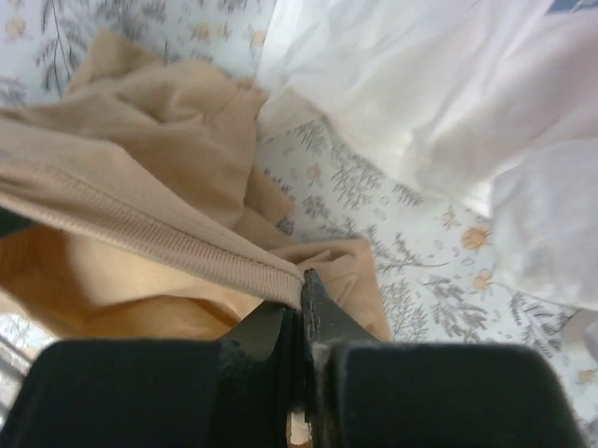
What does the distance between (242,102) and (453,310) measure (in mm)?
238

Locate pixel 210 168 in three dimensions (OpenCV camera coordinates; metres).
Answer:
(-0.058, -0.038, 0.232)

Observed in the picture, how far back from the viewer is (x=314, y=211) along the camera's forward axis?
0.290 m

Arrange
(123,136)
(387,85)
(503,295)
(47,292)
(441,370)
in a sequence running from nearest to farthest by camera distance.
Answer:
(441,370), (47,292), (123,136), (387,85), (503,295)

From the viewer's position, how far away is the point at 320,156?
0.937 feet

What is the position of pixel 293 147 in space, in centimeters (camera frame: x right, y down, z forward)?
(-0.7, -6.2, 28.3)

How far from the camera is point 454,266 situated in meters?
0.306

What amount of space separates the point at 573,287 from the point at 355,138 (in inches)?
6.88

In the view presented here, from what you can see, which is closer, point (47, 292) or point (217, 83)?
point (47, 292)

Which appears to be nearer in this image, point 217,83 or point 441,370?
point 441,370

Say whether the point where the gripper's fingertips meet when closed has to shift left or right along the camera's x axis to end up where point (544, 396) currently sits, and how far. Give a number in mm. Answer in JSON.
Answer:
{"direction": "right", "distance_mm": 22}

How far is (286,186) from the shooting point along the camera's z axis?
0.940 feet

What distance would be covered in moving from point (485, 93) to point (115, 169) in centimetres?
24.8

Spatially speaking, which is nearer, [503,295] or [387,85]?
[387,85]

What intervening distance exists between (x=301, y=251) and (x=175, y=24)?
19.1cm

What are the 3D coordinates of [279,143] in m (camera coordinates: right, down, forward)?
(-0.017, -0.066, 0.282)

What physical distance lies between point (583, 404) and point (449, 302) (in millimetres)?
166

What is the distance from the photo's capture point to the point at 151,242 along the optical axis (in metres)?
0.100

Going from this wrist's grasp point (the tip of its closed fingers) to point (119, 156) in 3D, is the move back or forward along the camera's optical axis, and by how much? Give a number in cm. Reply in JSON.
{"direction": "back", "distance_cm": 3.7}

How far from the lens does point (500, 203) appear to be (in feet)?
0.520

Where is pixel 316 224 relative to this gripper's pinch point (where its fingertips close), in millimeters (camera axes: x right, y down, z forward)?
(12, -22, 142)

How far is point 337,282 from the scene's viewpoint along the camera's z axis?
25.8cm

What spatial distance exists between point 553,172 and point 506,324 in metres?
0.215

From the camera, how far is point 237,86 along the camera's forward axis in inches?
9.65

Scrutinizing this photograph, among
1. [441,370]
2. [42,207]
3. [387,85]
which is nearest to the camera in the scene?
[441,370]

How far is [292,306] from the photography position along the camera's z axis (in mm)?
103

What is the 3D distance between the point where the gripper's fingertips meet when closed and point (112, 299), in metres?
0.091
